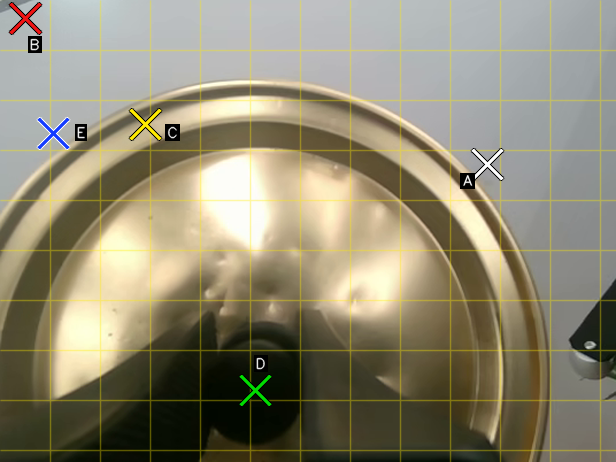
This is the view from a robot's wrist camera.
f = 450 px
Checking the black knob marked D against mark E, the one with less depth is the black knob marked D.
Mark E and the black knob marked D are 0.35 meters apart.
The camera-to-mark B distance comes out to 0.36 meters.
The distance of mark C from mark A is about 0.42 meters.
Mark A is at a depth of 0.48 meters.
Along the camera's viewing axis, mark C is 0.15 meters out.
